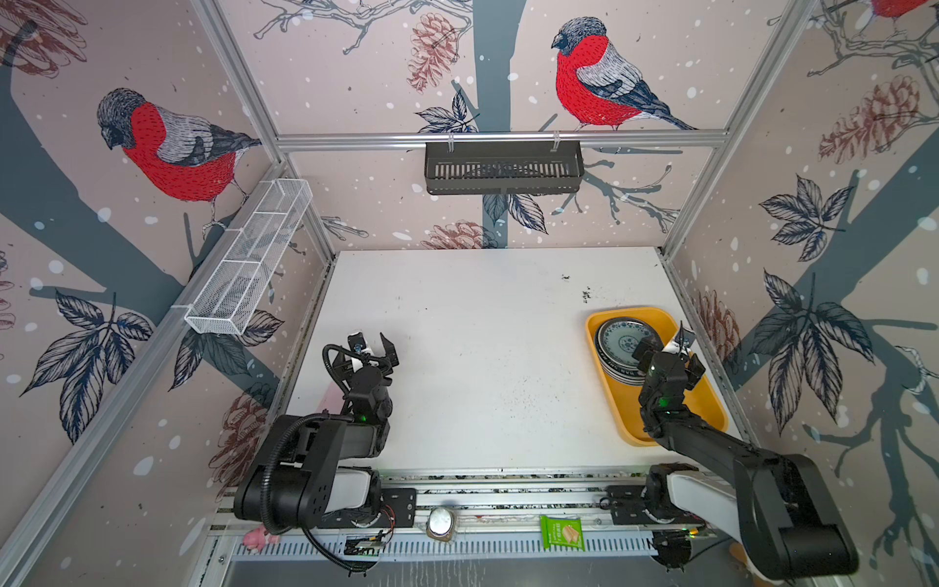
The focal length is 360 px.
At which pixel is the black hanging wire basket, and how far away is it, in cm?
(452, 168), 95.5 cm
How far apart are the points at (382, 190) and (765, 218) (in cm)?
100.1
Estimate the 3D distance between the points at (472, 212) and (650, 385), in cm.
72.7
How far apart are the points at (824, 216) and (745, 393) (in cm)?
47.5
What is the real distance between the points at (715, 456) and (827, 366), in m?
0.366
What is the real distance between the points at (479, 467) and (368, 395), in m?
0.333
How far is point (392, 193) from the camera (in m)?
1.086
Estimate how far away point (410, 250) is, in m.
1.261
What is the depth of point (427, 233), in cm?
121.7
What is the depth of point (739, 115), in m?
0.883
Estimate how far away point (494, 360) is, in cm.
97.2
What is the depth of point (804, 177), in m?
0.723
